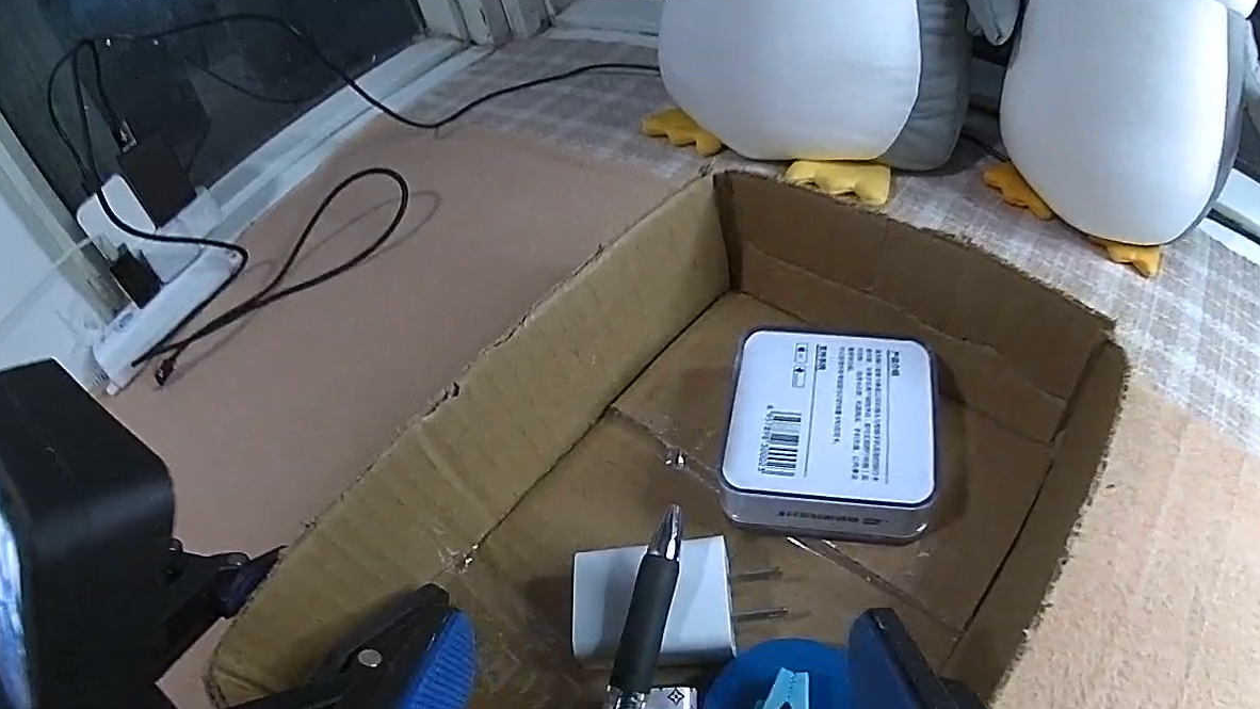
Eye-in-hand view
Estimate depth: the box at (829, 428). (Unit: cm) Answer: I'd estimate 20.4 cm.
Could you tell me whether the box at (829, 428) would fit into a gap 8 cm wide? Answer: yes
